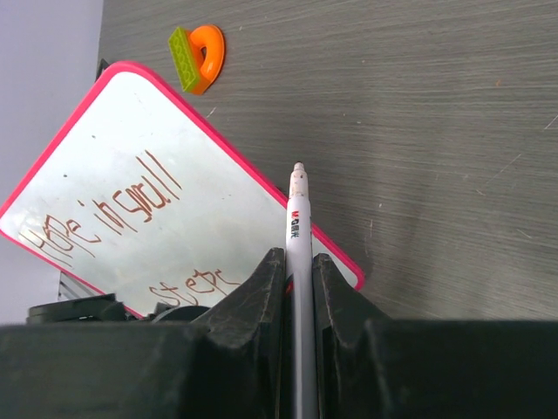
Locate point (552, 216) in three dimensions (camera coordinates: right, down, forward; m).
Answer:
(0.209, 0.005, 0.271)

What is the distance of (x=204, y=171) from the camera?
0.302m

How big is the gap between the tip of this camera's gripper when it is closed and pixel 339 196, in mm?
266

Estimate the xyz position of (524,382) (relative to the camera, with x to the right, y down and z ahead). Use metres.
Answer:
(0.020, 0.014, 0.029)

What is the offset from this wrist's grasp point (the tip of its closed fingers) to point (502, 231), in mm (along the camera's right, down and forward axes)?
(175, -2, 146)

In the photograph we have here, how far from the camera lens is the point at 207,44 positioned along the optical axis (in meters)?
0.551

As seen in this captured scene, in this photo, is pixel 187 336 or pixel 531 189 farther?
pixel 531 189

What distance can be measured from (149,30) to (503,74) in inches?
24.13

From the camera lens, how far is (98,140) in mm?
307

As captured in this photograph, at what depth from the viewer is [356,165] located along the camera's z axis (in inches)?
15.47

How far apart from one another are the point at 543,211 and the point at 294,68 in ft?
1.016

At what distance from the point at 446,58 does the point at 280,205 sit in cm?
20.3

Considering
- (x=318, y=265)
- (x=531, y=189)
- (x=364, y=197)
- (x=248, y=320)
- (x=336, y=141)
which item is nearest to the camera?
(x=248, y=320)

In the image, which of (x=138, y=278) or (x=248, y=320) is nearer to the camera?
(x=248, y=320)

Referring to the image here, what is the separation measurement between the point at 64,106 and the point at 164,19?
376 mm

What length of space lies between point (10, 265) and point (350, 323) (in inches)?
39.63

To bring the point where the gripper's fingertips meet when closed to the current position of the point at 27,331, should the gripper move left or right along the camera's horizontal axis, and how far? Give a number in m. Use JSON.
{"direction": "left", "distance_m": 0.032}

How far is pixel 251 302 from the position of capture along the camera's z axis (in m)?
0.093

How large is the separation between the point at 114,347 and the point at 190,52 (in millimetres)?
589

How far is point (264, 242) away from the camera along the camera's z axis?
0.347 meters

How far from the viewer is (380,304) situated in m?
0.369

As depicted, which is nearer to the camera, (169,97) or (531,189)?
(169,97)

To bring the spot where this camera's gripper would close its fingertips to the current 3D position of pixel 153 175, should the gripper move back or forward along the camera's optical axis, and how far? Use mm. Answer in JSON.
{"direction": "forward", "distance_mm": 172}

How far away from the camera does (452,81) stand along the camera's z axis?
0.326 m

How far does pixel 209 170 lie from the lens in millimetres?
299

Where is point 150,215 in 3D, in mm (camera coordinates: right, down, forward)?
(-119, 5, 362)

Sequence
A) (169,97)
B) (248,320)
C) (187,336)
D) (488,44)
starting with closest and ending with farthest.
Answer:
1. (187,336)
2. (248,320)
3. (169,97)
4. (488,44)
